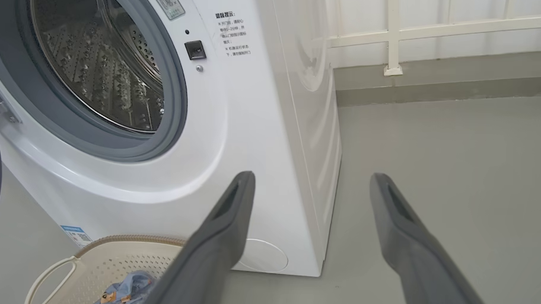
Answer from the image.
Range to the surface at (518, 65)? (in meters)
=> 0.944 meters.
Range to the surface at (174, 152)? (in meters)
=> 0.480 meters.
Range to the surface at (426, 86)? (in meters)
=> 0.996 meters.
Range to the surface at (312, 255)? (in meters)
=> 0.514 meters.
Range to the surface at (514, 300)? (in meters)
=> 0.446 meters.
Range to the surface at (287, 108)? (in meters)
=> 0.372 meters.
